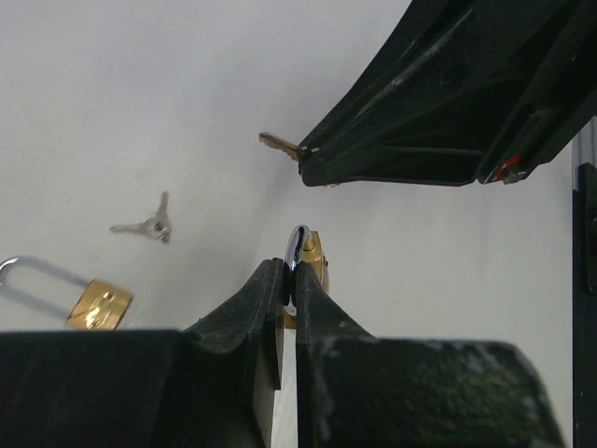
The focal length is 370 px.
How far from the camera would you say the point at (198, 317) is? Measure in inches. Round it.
about 10 in
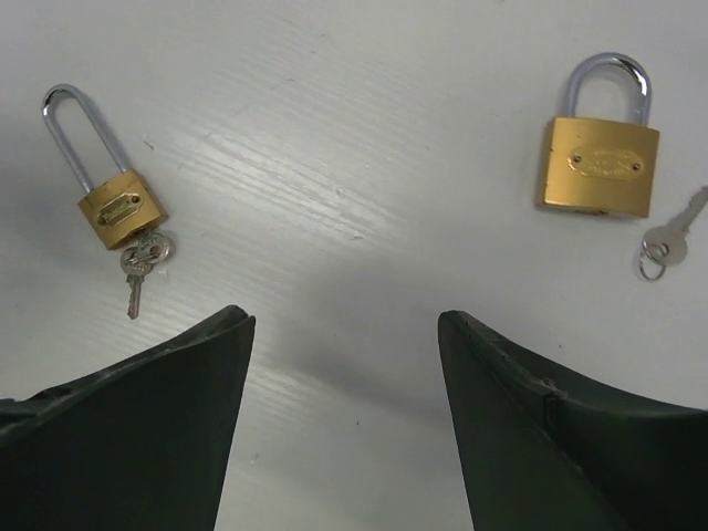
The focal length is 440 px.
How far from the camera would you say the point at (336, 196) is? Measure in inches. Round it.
about 8 in
